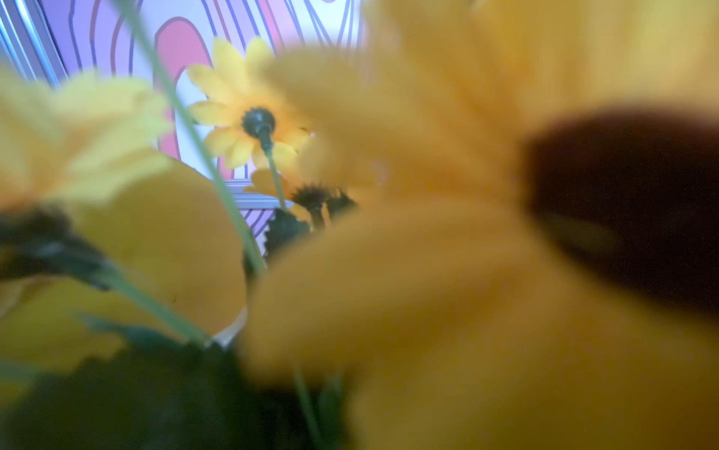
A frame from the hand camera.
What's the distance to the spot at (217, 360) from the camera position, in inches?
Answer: 2.6in
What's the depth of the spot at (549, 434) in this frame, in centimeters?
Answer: 5.4cm
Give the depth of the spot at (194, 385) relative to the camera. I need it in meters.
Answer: 0.062m
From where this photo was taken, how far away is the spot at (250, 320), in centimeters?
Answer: 7.0cm
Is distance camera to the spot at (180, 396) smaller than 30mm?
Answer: no
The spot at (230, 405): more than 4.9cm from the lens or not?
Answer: yes
